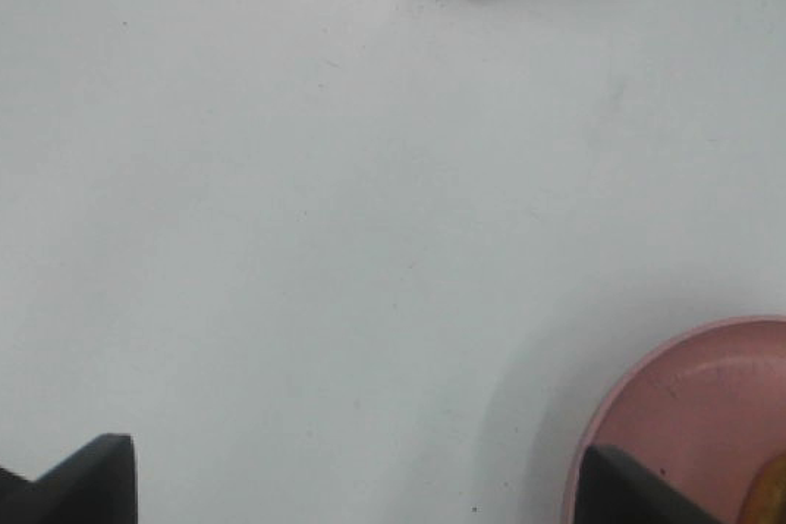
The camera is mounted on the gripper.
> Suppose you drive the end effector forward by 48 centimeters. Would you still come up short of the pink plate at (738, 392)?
No
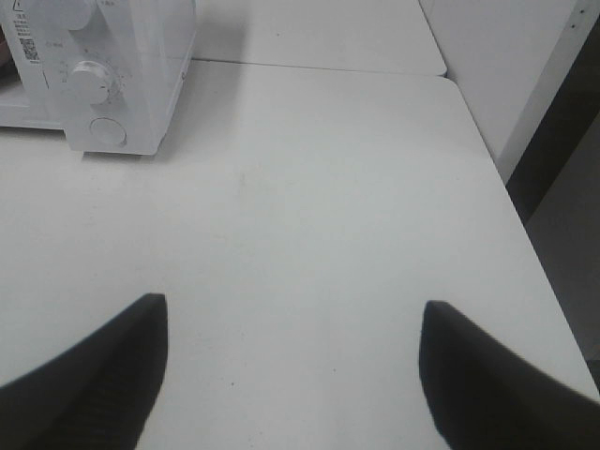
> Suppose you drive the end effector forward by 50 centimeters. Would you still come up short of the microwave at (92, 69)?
No
